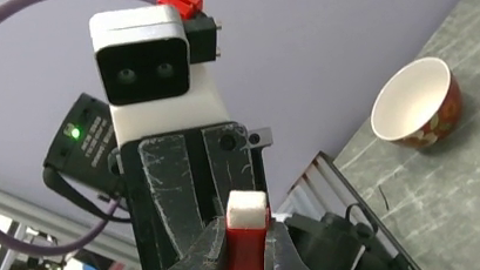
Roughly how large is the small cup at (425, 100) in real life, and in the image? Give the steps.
Real span ≈ 11.4 cm
Edges: (373, 131), (457, 83)
Span in pixels = √((457 − 373)² + (131 − 83)²) = 97 px
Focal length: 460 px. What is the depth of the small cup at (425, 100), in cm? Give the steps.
Distance = focal length × real span / span in pixels = 460 × 11.4 / 97 = 54.1 cm
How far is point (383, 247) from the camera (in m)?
0.568
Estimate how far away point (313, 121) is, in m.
0.744
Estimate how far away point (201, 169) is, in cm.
21.4
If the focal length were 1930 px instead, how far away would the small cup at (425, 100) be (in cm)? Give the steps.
Distance = focal length × real span / span in pixels = 1930 × 11.4 / 97 = 226.8 cm
